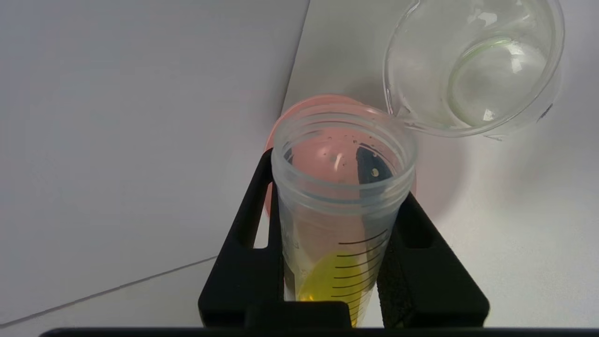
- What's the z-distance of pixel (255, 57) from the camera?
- Roughly 32.4 cm.
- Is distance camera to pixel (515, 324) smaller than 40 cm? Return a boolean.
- True
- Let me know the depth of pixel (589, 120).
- Roughly 20.0 cm.
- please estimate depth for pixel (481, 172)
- Roughly 24.5 cm.
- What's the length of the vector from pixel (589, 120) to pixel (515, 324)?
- Roughly 16.1 cm.
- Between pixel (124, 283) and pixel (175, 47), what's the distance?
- Roughly 24.8 cm.
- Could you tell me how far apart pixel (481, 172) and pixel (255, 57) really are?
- Roughly 24.4 cm.
